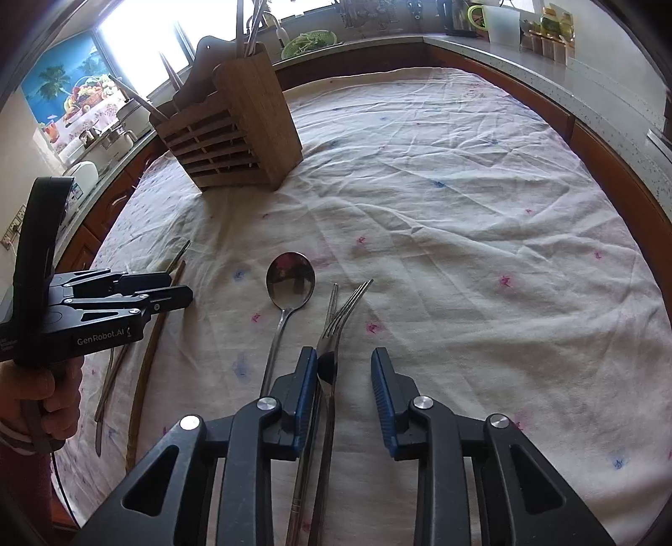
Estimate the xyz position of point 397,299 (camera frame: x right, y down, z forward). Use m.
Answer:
(0.032, 0.006, 0.143)

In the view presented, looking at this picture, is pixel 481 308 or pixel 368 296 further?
pixel 368 296

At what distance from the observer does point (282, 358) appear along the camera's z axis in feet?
0.469

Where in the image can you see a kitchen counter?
(546, 67)

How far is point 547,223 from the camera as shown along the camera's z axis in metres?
0.137

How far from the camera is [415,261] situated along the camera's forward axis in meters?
0.153

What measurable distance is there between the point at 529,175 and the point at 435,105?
186 mm

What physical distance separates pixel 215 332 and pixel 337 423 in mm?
106

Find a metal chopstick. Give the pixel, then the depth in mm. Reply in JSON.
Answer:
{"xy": [331, 298], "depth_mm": 155}

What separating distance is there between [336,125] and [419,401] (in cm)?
32.7

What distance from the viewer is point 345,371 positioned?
129 millimetres

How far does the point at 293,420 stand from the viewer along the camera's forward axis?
73 mm

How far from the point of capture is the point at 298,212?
0.207 m

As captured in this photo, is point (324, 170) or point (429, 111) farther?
point (429, 111)

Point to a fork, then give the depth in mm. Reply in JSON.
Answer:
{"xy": [336, 332], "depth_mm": 143}

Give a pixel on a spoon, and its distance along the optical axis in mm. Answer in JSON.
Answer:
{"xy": [285, 294], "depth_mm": 156}

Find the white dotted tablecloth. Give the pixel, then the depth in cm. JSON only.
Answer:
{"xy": [462, 218], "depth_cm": 16.0}

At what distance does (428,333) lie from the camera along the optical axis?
5.04 inches

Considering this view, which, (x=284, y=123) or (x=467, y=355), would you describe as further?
(x=284, y=123)

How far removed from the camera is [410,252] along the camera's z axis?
15.7 cm

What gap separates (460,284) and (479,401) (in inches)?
2.58

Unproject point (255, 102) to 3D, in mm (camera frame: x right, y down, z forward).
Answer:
(-76, -166, 177)
